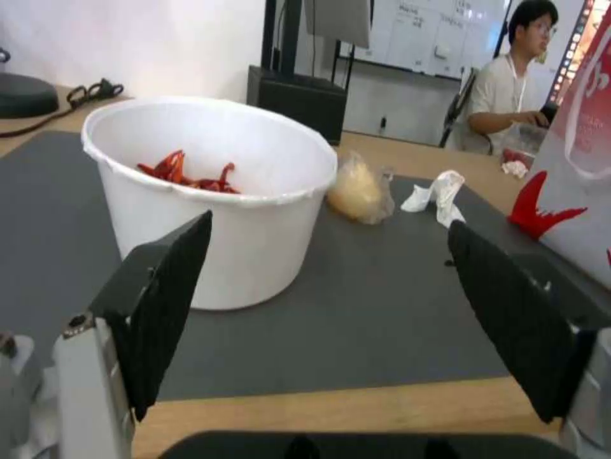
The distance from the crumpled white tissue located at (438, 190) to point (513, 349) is 42 centimetres.
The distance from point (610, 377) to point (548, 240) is 53 centimetres.
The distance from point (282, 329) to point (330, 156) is 14 centimetres.
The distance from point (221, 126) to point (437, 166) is 56 centimetres.
